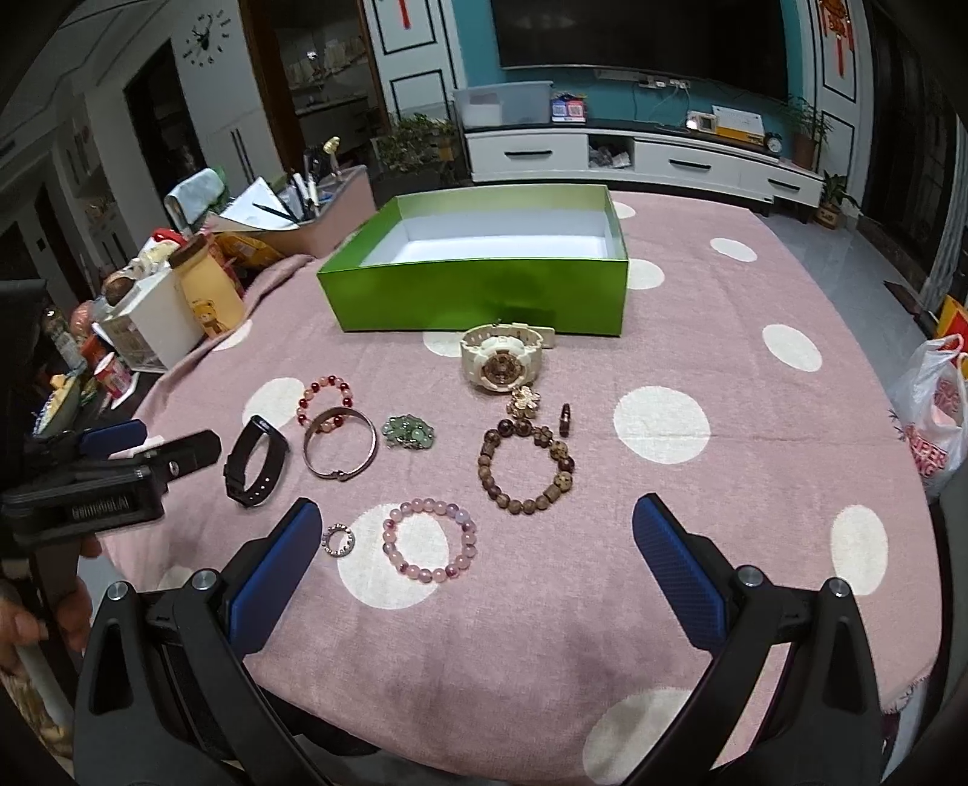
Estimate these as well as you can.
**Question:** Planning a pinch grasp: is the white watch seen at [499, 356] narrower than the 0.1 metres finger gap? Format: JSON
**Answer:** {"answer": true}

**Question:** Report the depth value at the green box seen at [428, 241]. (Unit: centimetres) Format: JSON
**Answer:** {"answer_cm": 48.1}

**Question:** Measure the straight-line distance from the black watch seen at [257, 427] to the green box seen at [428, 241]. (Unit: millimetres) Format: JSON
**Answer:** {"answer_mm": 338}

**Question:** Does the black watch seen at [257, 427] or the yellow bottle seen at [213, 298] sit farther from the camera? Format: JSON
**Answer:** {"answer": "yellow bottle"}

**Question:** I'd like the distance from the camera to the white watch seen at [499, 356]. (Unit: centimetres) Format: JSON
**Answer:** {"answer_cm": 25.9}

